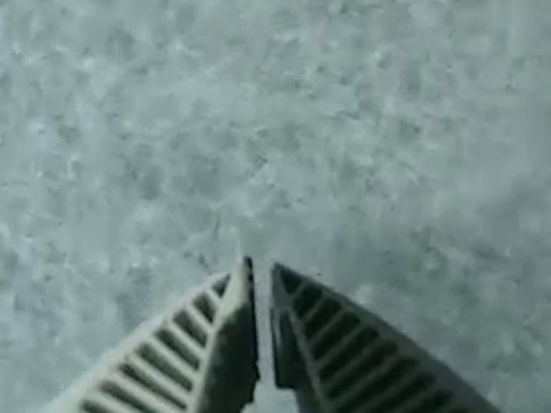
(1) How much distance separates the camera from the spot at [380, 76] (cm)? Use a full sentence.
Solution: The spot at [380, 76] lies at roughly 16.1 cm from the camera.
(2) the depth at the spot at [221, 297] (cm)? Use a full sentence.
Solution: From where the picture was taken, the spot at [221, 297] is about 11.9 cm away.
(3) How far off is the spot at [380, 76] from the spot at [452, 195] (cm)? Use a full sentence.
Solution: The direct distance between the spot at [452, 195] and the spot at [380, 76] works out to 2.8 cm.
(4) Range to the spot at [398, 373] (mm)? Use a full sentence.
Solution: Measured from the camera, the spot at [398, 373] is 101 mm away.
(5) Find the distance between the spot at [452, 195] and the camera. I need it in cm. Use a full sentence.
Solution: From the viewpoint of this photo, the spot at [452, 195] is 15.8 cm away.
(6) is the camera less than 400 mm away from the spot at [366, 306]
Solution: Yes
